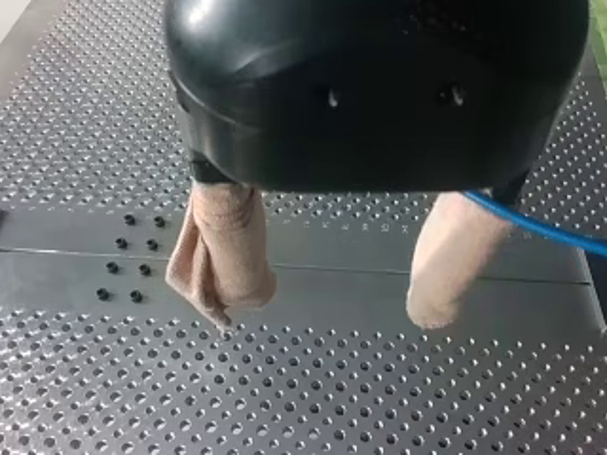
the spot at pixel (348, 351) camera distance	18 in
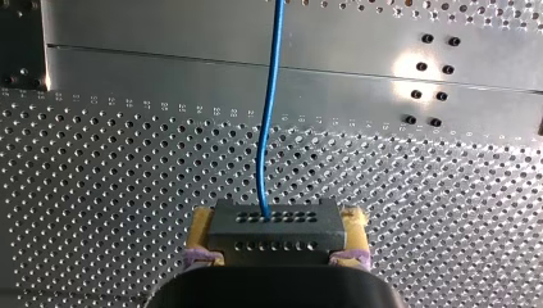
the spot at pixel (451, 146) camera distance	18 in
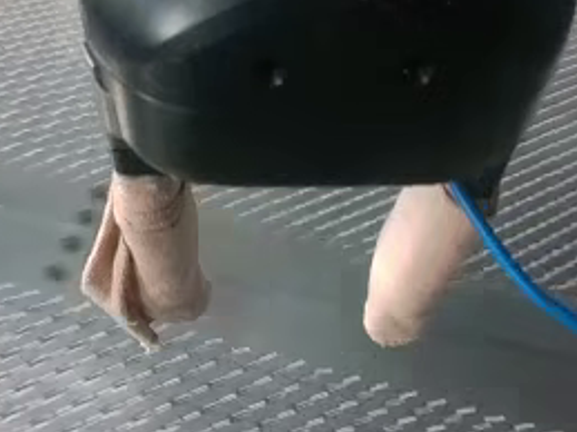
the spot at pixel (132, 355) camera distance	18 in
